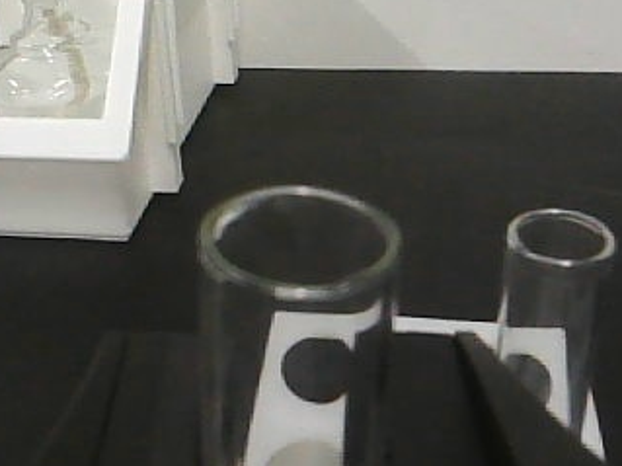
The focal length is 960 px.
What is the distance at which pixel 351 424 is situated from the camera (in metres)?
0.095

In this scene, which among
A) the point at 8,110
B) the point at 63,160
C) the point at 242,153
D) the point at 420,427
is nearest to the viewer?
the point at 420,427

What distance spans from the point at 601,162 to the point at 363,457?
416mm

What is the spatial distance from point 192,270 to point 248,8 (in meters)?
0.238

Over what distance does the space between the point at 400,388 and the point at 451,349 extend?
0.038ft

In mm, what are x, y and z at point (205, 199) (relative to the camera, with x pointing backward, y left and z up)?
(-457, 50, 16)

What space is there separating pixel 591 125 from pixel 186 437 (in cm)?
46.1

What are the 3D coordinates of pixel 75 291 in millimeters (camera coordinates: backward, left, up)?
(-396, 96, -24)

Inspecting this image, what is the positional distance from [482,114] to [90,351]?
0.270 metres

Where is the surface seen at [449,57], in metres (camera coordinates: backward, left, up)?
(-0.590, -0.085, 0.108)

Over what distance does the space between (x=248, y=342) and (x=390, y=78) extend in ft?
1.662

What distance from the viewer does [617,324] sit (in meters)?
0.372

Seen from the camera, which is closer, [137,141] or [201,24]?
[137,141]

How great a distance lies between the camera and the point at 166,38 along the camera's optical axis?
0.417 meters

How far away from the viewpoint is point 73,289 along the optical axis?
39.8 cm

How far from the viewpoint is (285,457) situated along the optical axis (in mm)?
96

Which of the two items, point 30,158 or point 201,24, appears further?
point 201,24

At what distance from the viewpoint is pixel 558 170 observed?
477mm

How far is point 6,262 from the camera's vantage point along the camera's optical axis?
1.365ft

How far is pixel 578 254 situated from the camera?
0.224 metres

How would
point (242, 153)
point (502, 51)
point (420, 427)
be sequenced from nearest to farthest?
point (420, 427) → point (242, 153) → point (502, 51)

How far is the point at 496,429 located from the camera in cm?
9.0

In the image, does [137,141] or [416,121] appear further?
[416,121]
